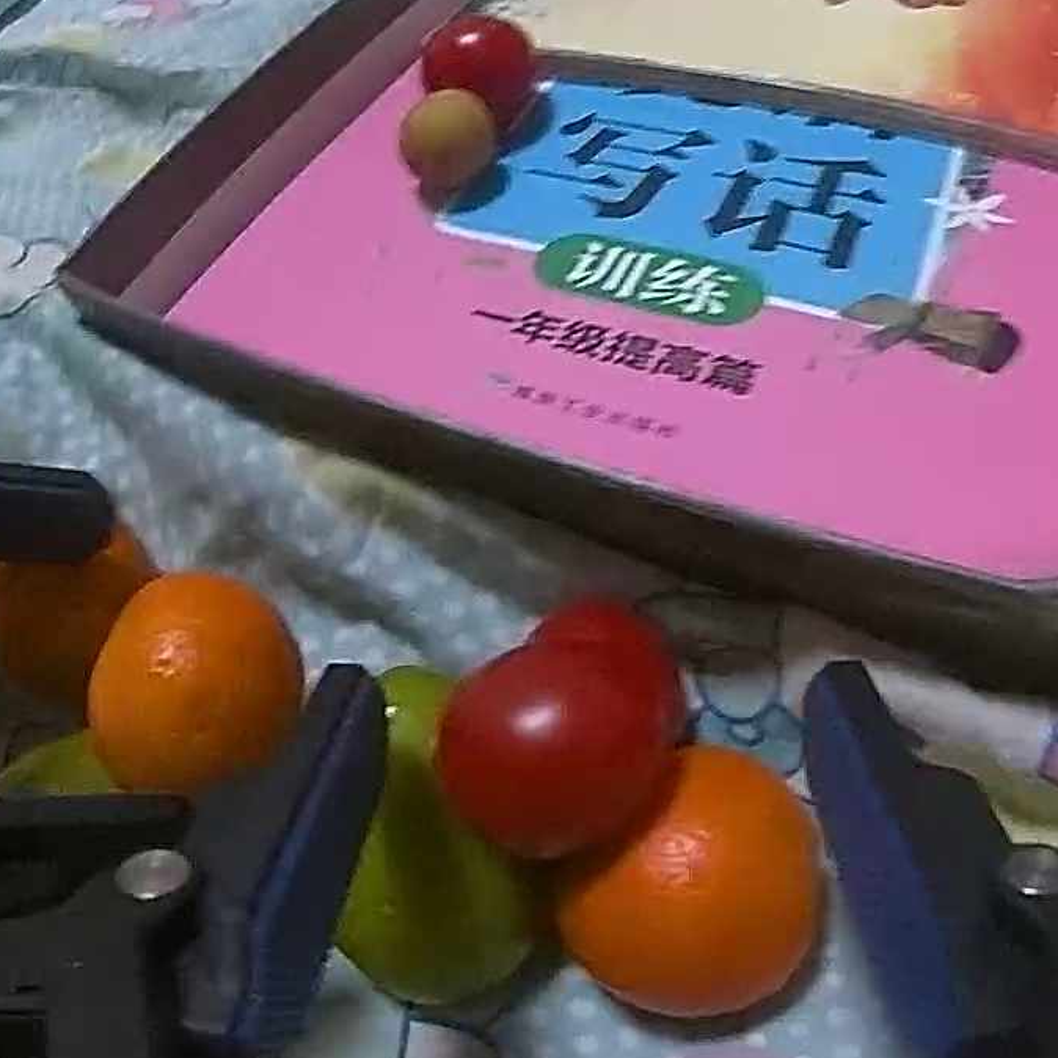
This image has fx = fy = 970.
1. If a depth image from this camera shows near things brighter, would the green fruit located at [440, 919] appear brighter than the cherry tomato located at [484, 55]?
yes
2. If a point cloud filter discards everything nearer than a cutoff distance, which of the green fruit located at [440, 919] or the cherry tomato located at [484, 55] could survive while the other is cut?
the cherry tomato
